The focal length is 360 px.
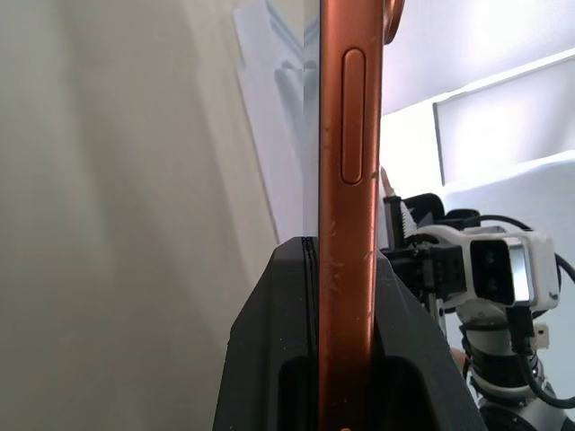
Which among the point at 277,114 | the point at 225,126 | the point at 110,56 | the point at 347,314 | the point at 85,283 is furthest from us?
the point at 277,114

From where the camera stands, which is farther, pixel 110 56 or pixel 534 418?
pixel 534 418

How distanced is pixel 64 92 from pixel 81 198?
34mm

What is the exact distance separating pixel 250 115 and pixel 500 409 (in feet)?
1.12

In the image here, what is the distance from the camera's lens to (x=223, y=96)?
0.20m

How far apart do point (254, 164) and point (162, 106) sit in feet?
0.25

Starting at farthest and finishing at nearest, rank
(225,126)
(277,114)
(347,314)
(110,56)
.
(277,114)
(225,126)
(110,56)
(347,314)

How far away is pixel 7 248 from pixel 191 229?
0.07 m

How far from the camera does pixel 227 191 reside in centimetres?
18.0

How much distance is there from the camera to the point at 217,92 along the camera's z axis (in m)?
0.20

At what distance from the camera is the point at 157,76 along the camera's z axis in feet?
0.50

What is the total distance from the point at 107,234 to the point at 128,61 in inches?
2.90

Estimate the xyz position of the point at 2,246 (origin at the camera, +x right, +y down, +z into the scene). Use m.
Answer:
(-0.065, 0.007, 0.079)

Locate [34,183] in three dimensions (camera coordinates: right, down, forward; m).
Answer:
(-0.065, -0.008, 0.090)

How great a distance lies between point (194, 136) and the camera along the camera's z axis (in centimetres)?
16.5

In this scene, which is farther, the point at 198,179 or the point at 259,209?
the point at 259,209

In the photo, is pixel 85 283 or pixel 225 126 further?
pixel 225 126

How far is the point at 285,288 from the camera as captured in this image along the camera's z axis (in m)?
0.07

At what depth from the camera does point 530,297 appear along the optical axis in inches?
7.97

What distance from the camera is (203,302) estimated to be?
5.45 inches

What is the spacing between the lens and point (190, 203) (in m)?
0.15

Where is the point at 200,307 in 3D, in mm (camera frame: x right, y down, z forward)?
(-34, 35, 136)

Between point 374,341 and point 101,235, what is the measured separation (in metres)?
0.08
